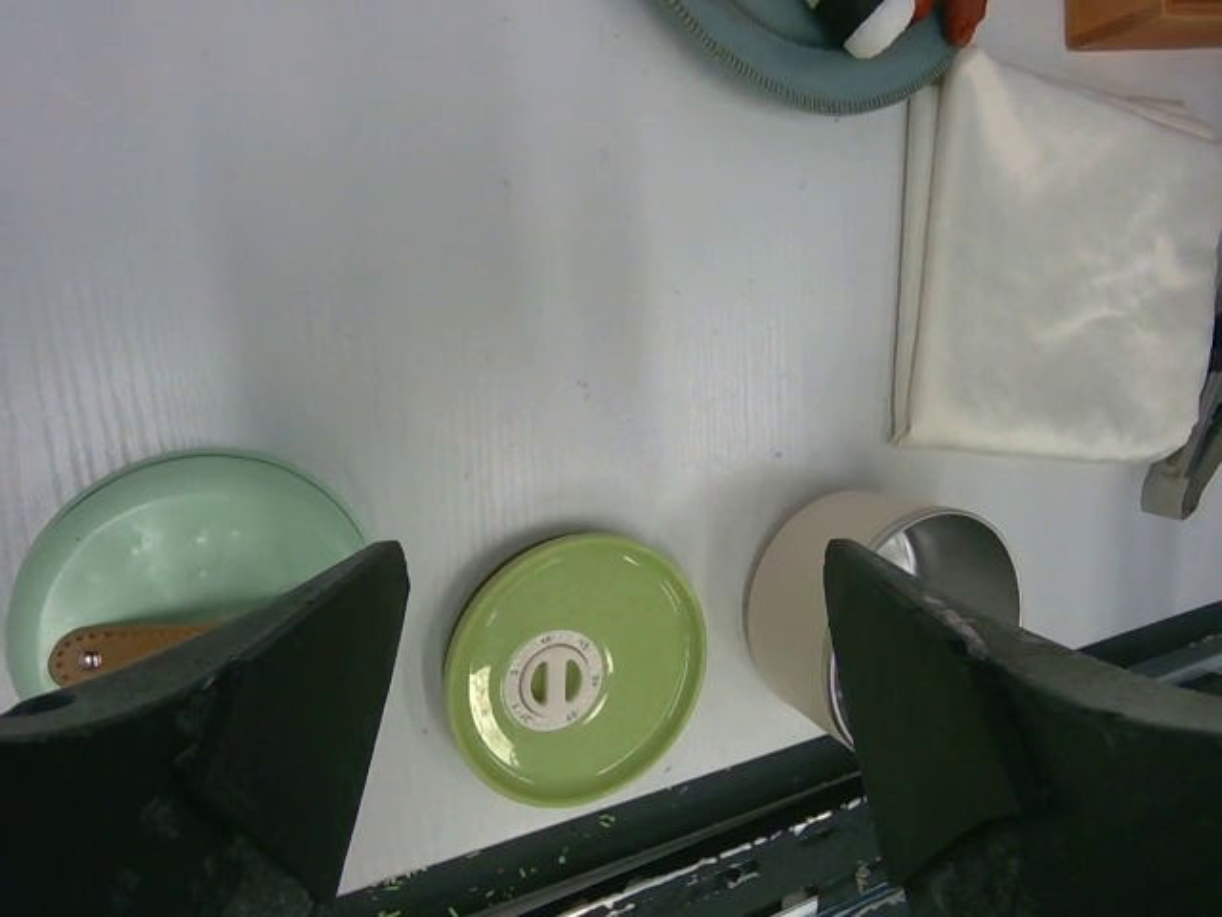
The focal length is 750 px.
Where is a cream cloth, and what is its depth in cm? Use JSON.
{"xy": [1062, 209], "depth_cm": 39.0}
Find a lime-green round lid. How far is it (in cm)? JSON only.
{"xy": [575, 663], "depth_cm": 30.6}
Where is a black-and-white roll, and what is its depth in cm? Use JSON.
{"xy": [867, 27], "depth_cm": 29.9}
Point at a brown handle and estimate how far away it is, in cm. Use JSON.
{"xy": [86, 654], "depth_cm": 21.6}
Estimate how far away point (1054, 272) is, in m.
0.40
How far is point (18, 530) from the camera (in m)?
0.23
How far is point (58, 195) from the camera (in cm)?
22.0
